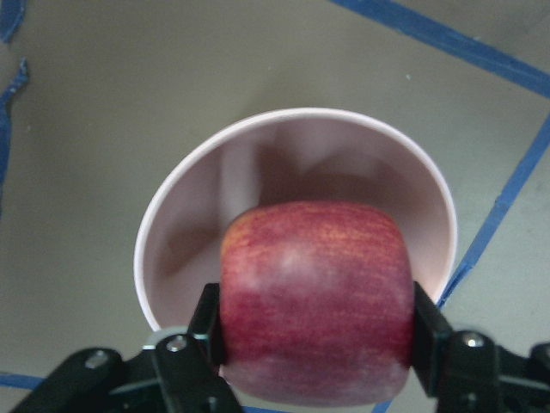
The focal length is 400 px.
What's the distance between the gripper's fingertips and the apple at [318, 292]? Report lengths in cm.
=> 3.6
